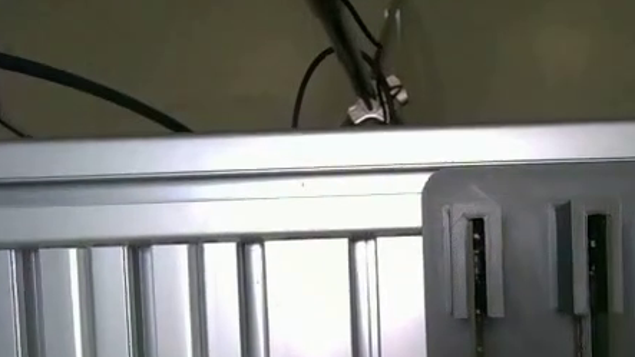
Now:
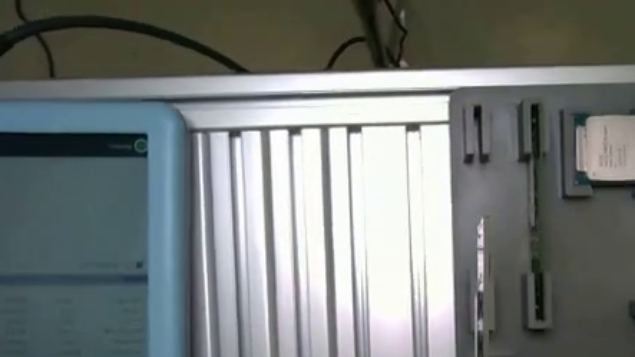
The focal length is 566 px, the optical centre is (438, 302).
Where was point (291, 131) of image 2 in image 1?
[134, 247]
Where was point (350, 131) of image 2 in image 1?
[245, 245]
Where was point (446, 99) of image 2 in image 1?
[421, 187]
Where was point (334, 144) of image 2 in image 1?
[214, 271]
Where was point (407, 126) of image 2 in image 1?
[352, 238]
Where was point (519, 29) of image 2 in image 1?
[538, 31]
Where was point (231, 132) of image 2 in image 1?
[21, 250]
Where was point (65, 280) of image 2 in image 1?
out of view
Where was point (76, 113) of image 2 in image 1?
out of view
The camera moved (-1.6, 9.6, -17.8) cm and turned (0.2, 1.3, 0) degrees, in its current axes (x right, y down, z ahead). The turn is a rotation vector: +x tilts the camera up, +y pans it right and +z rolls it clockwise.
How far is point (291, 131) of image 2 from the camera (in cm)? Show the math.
Match in image 1: (134, 247)
Lens distortion: small
Without the rotation = (134, 247) rotated by (-0.2, -1.3, 0) degrees = (117, 248)
Disparity in x = 117 − 291 = -174 px
Pixels from centre = 117 − 438 = -321 px
Depth = (focal length × move right − pixels from centre × move ahead) / disparity = (566 × (-1.6) − (-321) × (-17.8)) / (-174) = (-905.6 − 5713.8) / (-174) = -6619.4 / (-174) = 38.0 cm
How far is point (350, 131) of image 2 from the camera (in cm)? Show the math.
Match in image 1: (245, 245)
Lens distortion: small
Without the rotation = (245, 245) rotated by (-0.2, -1.3, 0) degrees = (231, 247)
Disparity in x = 231 − 350 = -119 px
Pixels from centre = 231 − 438 = -207 px
Depth = (focal length × move right − pixels from centre × move ahead) / disparity = (566 × (-1.6) − (-207) × (-17.8)) / (-119) = (-905.6 − 3684.6) / (-119) = -4590.2 / (-119) = 38.6 cm
